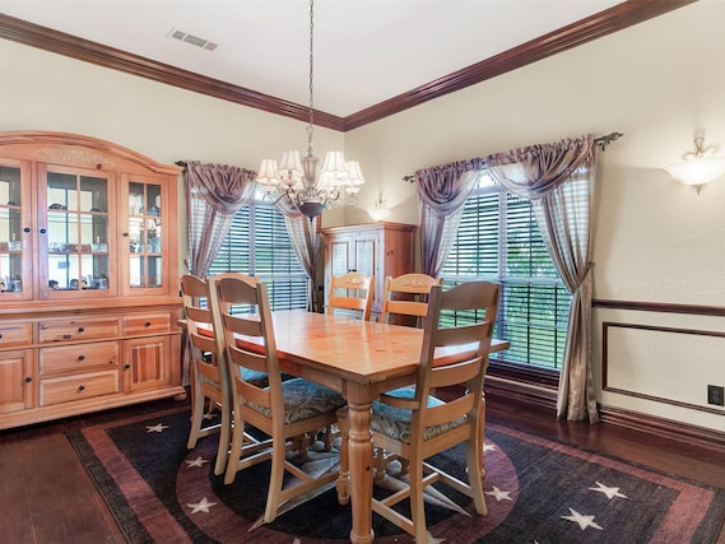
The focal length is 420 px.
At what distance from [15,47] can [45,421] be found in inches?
110

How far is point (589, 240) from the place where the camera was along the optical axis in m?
3.19

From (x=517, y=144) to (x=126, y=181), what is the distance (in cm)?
325

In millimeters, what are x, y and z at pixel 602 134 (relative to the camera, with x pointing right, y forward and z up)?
(1764, 3174, 1016)

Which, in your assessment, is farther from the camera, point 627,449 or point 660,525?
point 627,449

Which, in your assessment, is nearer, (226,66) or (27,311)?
(27,311)

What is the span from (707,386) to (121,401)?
13.4ft

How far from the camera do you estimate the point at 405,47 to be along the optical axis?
11.5 feet

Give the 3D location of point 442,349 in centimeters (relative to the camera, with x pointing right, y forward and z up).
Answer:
(37, 196, -36)

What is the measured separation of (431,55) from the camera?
365 cm

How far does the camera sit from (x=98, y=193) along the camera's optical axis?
3212 millimetres

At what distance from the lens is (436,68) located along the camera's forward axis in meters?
3.89

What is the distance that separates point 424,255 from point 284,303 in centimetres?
170

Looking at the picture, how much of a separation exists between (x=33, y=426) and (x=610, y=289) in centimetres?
427

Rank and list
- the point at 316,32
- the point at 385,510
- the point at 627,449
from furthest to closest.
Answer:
the point at 316,32 > the point at 627,449 > the point at 385,510

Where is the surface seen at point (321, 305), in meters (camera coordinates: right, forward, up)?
(-0.49, 4.99, -0.39)

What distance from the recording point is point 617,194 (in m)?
3.10

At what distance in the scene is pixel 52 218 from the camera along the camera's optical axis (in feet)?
9.91

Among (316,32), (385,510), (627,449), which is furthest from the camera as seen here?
(316,32)

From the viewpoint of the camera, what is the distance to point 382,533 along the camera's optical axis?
71.4 inches

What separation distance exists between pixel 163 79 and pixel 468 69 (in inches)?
110

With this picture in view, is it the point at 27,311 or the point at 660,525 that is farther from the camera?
the point at 27,311

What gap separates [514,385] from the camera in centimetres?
372
